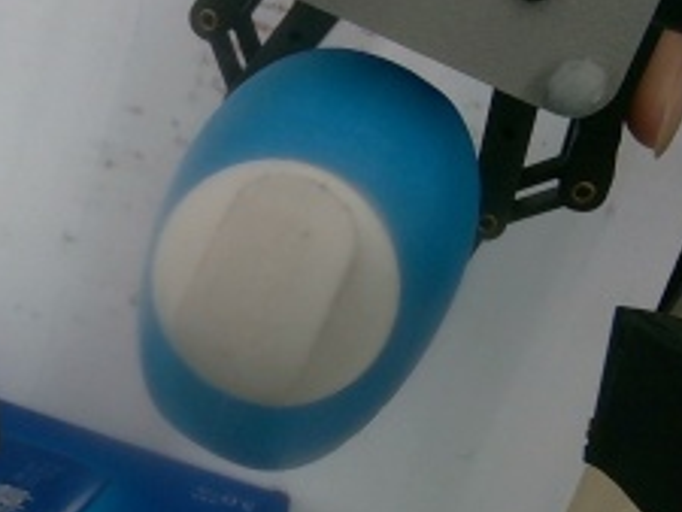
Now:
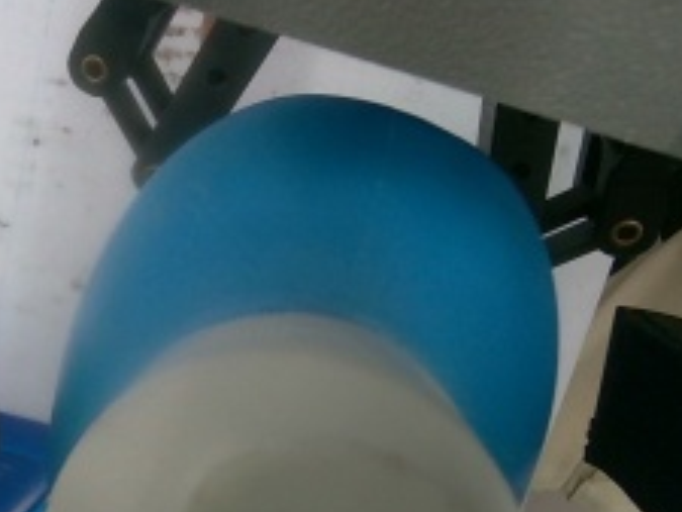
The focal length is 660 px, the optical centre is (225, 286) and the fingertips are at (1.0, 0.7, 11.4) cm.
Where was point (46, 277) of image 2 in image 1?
[106, 291]
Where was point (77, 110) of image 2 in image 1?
[150, 136]
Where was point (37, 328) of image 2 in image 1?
[93, 338]
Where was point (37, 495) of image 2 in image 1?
[89, 494]
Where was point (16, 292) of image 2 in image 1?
[75, 302]
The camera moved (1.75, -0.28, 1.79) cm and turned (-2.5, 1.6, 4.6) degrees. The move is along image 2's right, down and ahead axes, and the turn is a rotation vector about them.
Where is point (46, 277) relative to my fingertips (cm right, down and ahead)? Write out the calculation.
In image 1: (106, 291)
Lens distortion: small
Corrected for the turn = (106, 291) rotated by (2.5, -1.6, -4.6) degrees = (86, 272)
Disparity in x = 86 - 46 = 40 px
Pixels from centre = 86 - 225 = -139 px
Depth = (focal length · move right - pixels from centre · move ahead) / disparity = (660 · 1.75 - (-139) · 1.79) / 40 = (1155 - (-248.81)) / 40 = 1403.81 / 40 = 35.1 cm
Right of the camera = (x - centre x) · depth / focal length = (46 - 225) · 35.1 / 660 = -9.5 cm
Down from the camera = (y - centre y) · depth / focal length = (277 - 286) · 35.1 / 660 = -0.5 cm
Offset = (right, down, depth) - fingertips = (-9.5, -0.5, 35.1) - (1.0, 0.7, 11.4) = (-10.5, -1.2, 23.7) cm
Would closing now pinch that exact spot? no
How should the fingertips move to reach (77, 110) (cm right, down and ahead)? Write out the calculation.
In image 1: (150, 136)
Lens distortion: small
Corrected for the turn = (150, 136) rotated by (2.5, -1.6, -4.6) degrees = (117, 112)
Disparity in x = 117 - 77 = 40 px
Pixels from centre = 117 - 225 = -108 px
Depth = (focal length · move right - pixels from centre · move ahead) / disparity = (660 · 1.75 - (-108) · 1.79) / 40 = (1155 - (-193.32)) / 40 = 1348.32 / 40 = 33.7 cm
Right of the camera = (x - centre x) · depth / focal length = (77 - 225) · 33.7 / 660 = -7.6 cm
Down from the camera = (y - centre y) · depth / focal length = (110 - 286) · 33.7 / 660 = -9.0 cm
Offset = (right, down, depth) - fingertips = (-7.6, -9.0, 33.7) - (1.0, 0.7, 11.4) = (-8.6, -9.7, 22.3) cm
Would closing now pinch that exact spot? no
